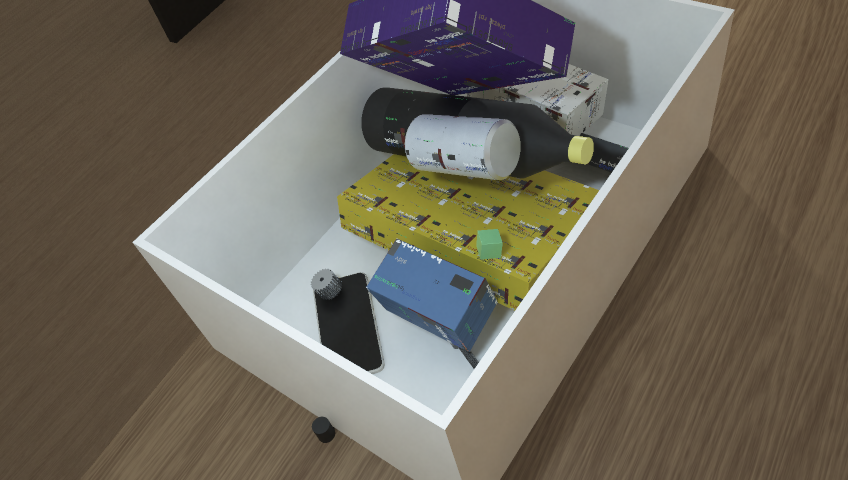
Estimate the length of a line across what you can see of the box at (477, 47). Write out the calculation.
Physical size ~ 25.5 cm
Opposite edges: (341, 47), (570, 47)
Size in the image = 570 - 341 = 229 px
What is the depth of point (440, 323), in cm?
75.8
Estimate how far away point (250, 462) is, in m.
0.806
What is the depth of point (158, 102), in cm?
274.9
